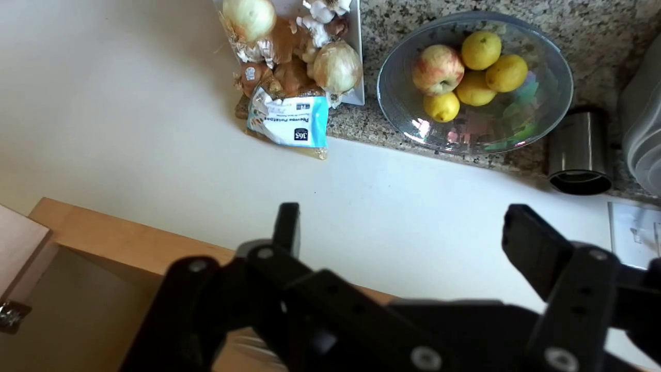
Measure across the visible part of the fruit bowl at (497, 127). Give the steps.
Actual span ~ 30.0 cm
Edges: (377, 82), (572, 82)
Span in pixels = 572 - 377 = 195 px
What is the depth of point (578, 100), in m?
0.700
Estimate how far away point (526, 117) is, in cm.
65.3
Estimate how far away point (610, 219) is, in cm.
71.0
